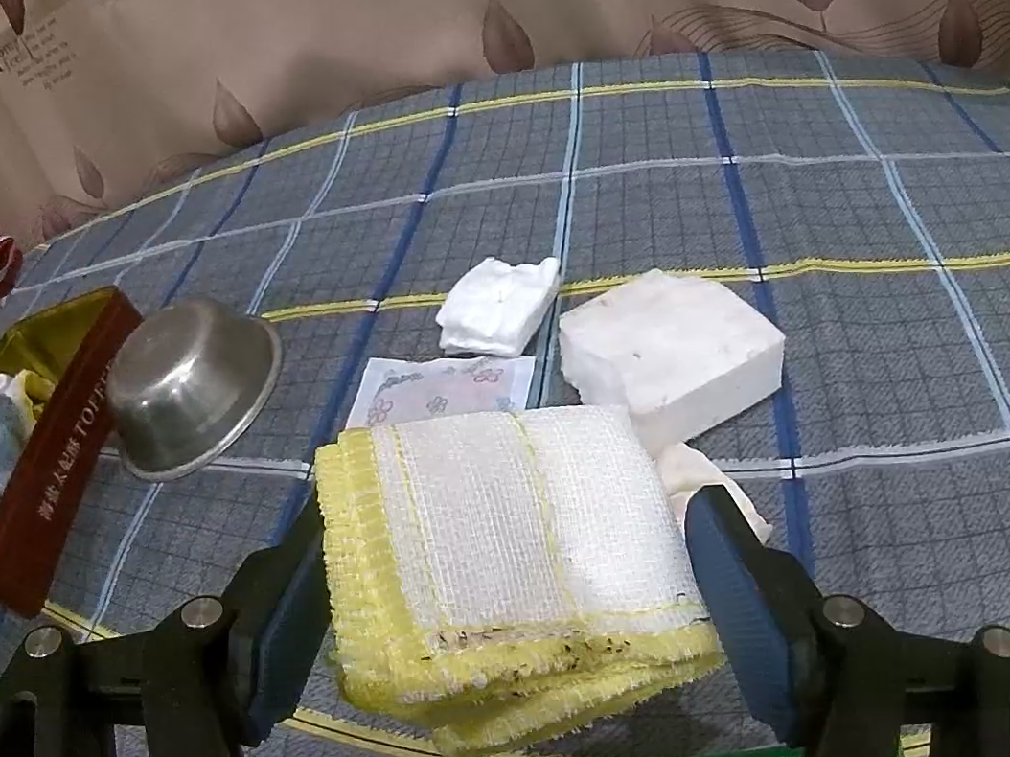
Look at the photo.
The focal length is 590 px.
right or left: where does the white foam block at (670, 349) have to go to get to the white cloth at (489, 314)?
left
Is the white cloth at (489, 314) less than 0.03 meters wide? True or false?
false
